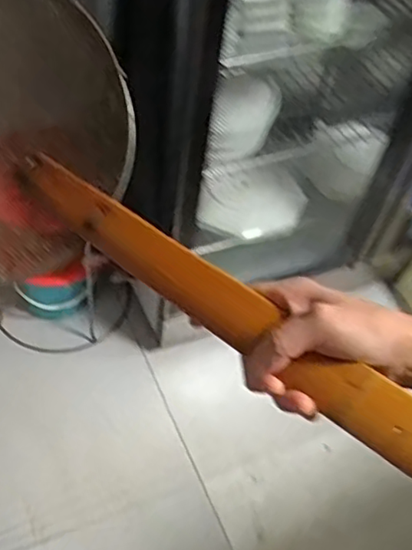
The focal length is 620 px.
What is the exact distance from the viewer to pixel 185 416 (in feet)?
4.63

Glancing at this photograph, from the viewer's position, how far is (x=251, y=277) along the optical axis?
1518 mm

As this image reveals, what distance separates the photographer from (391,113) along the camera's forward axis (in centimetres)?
164.8

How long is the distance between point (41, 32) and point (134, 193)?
59.6 centimetres

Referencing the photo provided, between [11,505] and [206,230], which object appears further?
[206,230]

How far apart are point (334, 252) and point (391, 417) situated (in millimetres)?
1212

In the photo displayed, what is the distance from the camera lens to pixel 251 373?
1.281 ft

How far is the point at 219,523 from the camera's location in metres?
1.29

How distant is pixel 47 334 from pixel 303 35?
0.89 meters

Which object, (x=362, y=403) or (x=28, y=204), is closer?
(x=362, y=403)

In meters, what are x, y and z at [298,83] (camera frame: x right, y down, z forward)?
(0.218, -0.451, 1.514)

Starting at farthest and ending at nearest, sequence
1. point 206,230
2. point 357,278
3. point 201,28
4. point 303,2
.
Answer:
point 357,278, point 206,230, point 303,2, point 201,28

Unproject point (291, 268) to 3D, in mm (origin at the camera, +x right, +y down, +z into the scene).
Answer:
(209, -13, 1536)

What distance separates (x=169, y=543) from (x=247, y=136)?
0.89m

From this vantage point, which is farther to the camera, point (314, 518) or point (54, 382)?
point (54, 382)

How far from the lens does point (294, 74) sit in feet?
4.88

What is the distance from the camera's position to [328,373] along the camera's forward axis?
372 mm

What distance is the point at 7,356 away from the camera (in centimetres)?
144.3

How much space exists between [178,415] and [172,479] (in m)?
0.15

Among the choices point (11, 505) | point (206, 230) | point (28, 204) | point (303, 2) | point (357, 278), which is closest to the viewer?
point (28, 204)

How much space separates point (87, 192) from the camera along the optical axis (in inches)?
19.31

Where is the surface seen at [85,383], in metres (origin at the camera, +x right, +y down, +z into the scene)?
(-0.290, 0.263, 1.451)

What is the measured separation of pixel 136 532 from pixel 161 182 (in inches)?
28.91
